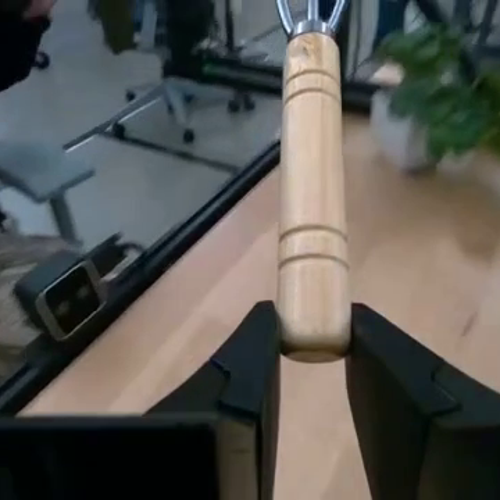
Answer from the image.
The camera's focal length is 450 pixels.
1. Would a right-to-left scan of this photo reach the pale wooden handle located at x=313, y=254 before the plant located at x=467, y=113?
No
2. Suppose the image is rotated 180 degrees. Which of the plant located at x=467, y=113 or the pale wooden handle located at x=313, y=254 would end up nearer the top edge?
The pale wooden handle
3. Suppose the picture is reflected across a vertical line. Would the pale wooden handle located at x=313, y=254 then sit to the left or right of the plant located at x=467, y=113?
Right
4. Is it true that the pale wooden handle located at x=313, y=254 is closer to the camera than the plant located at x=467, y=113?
Yes
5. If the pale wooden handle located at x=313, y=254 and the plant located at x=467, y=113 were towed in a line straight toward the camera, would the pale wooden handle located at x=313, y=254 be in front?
Yes
